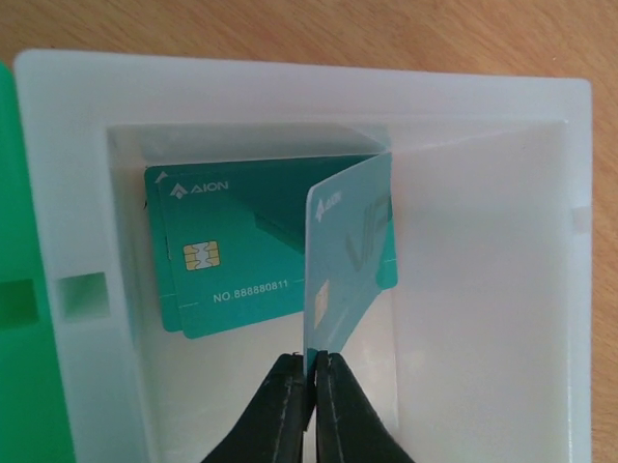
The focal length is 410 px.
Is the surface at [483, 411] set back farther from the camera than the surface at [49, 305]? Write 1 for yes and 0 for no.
1

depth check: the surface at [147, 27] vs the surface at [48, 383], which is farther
the surface at [147, 27]

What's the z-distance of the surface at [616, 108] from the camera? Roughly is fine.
230 mm

